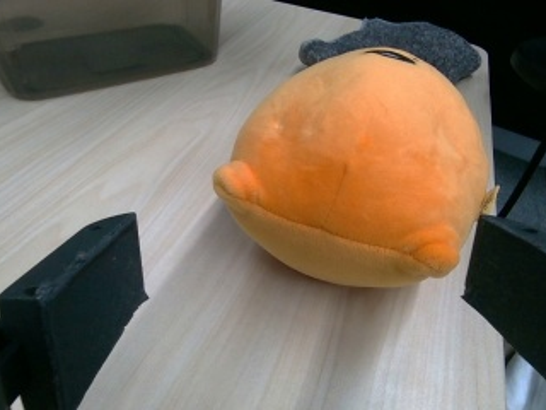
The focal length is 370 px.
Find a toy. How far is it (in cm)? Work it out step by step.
Position in the image: (394, 38)
Edge pixels: (333, 40), (478, 57)
Apparent size = sqrt((478 - 333)^2 + (57 - 40)^2) = 146 px
Physical size ≈ 15.6 cm
Distance = focal length * physical size / apparent size = 370 * 15.6 / 146 = 39.5 cm
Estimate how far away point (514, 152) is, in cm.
130.4
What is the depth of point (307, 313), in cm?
19.4
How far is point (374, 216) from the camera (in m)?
0.146
